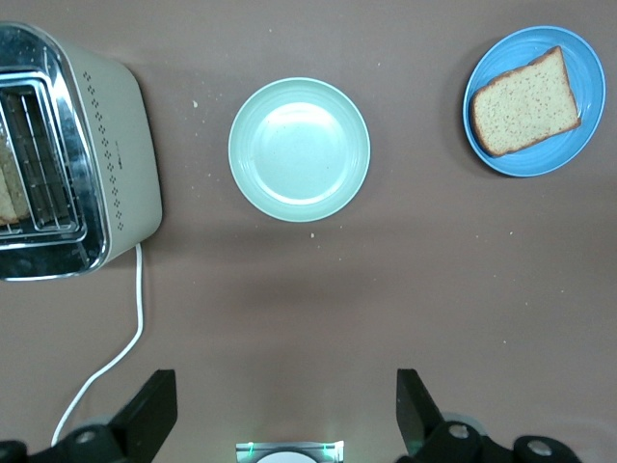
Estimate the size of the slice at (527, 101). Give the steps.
True size ~ 14.0 cm
Edge pixels: (472, 124), (569, 85)
Size in the image = sqrt((569 - 472)**2 + (124 - 85)**2) = 105 px
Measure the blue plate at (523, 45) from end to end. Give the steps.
True size ~ 19.5 cm
Edge pixels: (486, 53), (582, 148)
Size in the image = sqrt((582 - 486)**2 + (148 - 53)**2) = 135 px
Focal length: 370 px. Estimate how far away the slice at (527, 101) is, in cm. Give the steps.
Depth = focal length * true size / size in the image = 370 * 14.0 / 105 = 49.3 cm
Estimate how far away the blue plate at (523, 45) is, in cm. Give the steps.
Depth = focal length * true size / size in the image = 370 * 19.5 / 135 = 53.4 cm
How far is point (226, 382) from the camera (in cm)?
64.1
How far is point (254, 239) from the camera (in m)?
0.578
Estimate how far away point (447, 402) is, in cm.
66.5
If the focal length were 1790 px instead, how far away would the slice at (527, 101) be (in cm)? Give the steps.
Depth = focal length * true size / size in the image = 1790 * 14.0 / 105 = 238.7 cm
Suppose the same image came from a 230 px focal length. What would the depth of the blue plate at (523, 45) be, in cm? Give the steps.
Depth = focal length * true size / size in the image = 230 * 19.5 / 135 = 33.2 cm
